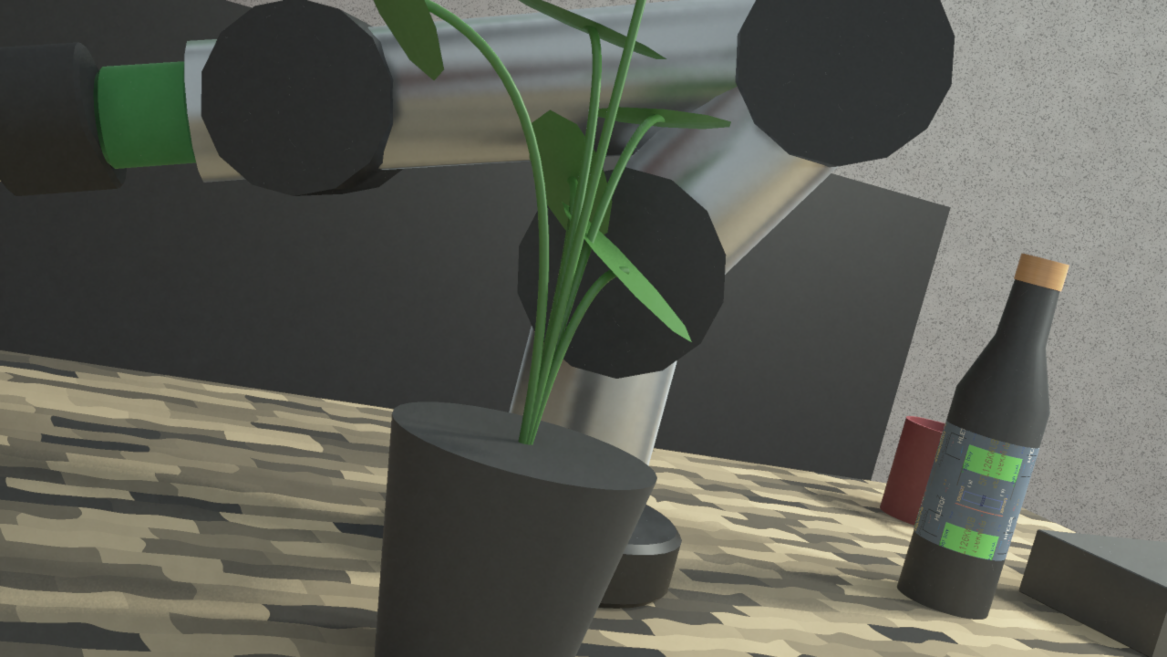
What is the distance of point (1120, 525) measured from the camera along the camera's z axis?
4518 millimetres

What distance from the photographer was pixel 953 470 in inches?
34.13

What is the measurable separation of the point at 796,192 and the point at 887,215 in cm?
80.0

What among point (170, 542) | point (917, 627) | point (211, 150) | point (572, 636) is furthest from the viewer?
point (917, 627)

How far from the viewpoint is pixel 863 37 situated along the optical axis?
2.172 ft

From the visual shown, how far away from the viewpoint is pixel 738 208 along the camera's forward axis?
27.35 inches

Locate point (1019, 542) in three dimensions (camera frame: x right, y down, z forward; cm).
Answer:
(36.9, 18.1, 116.0)

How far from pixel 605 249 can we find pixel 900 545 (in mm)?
545

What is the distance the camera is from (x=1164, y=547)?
103.2 centimetres

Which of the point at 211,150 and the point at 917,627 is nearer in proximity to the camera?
the point at 211,150

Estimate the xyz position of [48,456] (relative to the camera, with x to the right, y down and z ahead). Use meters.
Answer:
(-0.277, 0.066, 0.711)

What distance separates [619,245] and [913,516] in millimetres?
538

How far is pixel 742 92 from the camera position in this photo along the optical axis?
67.8 cm

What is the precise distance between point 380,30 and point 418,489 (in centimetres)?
33.2

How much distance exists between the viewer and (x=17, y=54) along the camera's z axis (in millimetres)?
724

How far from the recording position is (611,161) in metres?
1.313

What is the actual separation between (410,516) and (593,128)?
172 mm

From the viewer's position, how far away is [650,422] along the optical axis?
2.381 feet

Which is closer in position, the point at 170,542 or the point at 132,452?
the point at 170,542

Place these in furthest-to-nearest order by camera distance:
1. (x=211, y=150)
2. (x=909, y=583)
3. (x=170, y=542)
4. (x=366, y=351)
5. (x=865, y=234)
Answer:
(x=865, y=234)
(x=366, y=351)
(x=909, y=583)
(x=211, y=150)
(x=170, y=542)

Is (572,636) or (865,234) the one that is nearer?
(572,636)

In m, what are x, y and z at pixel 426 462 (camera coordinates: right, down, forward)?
(-0.060, 0.051, 0.520)

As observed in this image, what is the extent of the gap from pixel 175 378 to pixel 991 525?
1.823ft
